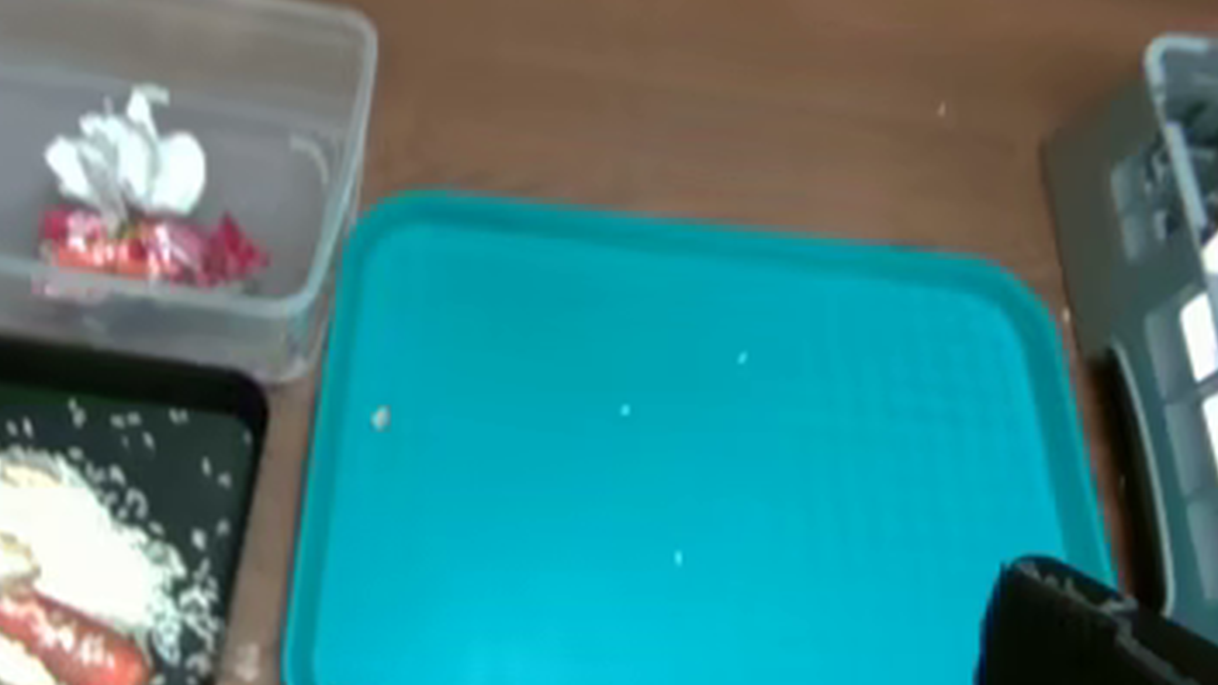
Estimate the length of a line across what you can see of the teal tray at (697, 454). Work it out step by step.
Actual size ≈ 41.4 cm
Edge pixels: (309, 469), (1110, 567)
Apparent size = √((1110 − 309)² + (567 − 469)²) = 807 px
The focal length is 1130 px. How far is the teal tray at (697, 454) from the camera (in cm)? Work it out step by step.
Distance from the camera = focal length × actual size ÷ apparent size = 1130 × 41.4 ÷ 807 = 58.0 cm
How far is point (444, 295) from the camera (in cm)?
63.0
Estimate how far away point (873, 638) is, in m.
0.555
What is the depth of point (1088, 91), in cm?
77.1
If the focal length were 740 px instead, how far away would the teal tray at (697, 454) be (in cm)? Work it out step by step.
Distance from the camera = focal length × actual size ÷ apparent size = 740 × 41.4 ÷ 807 = 38.0 cm
